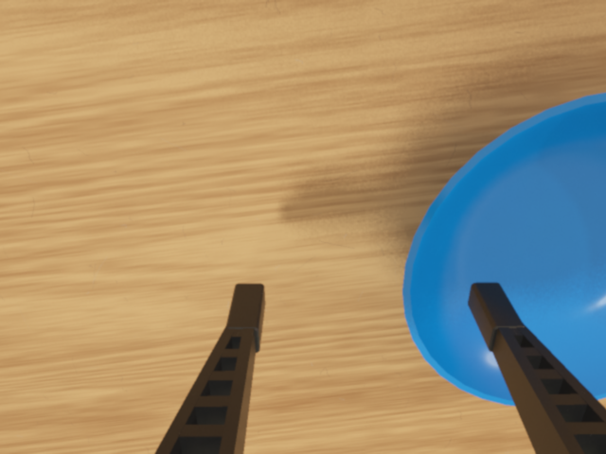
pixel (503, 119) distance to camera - 0.20 metres
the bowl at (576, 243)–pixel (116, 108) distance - 0.20 metres
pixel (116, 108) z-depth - 0.19 metres
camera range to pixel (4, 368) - 0.25 metres
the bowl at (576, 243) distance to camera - 0.22 metres
